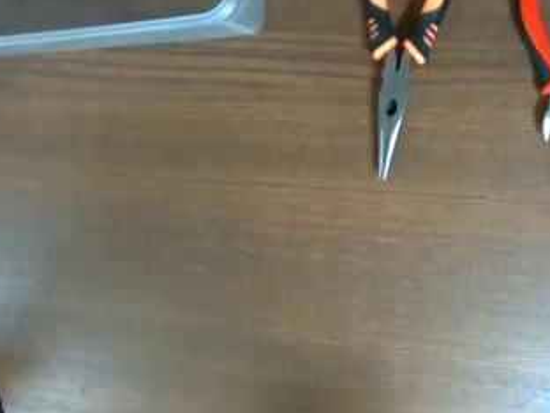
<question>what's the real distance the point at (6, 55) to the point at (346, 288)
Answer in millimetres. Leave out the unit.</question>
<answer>308</answer>
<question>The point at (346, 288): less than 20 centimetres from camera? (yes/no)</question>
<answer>No</answer>
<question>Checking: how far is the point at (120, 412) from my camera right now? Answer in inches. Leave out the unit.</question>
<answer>17.4</answer>
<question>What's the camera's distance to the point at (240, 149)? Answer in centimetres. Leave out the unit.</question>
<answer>39.9</answer>
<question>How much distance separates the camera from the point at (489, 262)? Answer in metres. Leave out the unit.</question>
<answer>0.370</answer>
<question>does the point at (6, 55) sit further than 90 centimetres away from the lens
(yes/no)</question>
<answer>No</answer>
